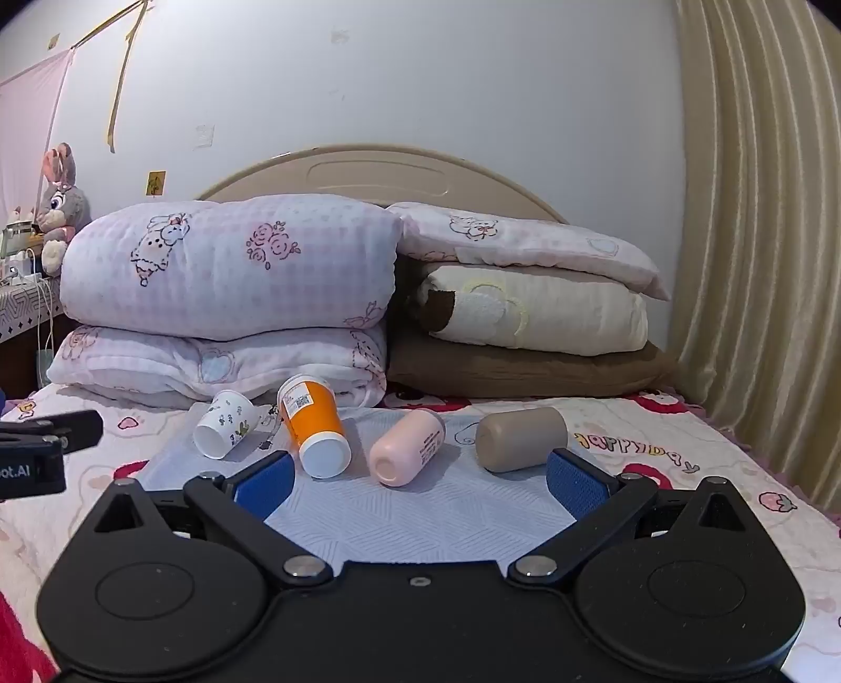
If the camera swivels sideways, in which direction, left or right, does the small white printed paper cup seen at x=229, y=418 get centred before it is lost?
left
Pulling the small white printed paper cup seen at x=229, y=418 toward the side edge of the photo it's closest to: right or left?
left
